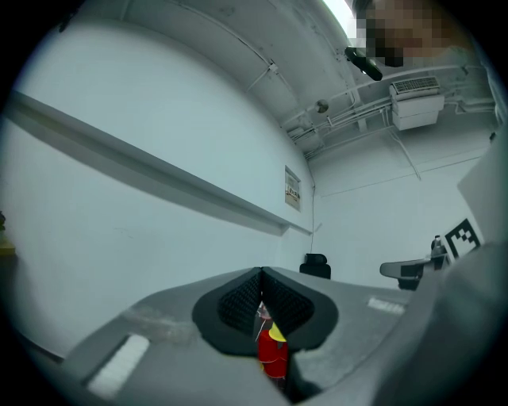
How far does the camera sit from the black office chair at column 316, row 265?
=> Looks like 1.455 meters.
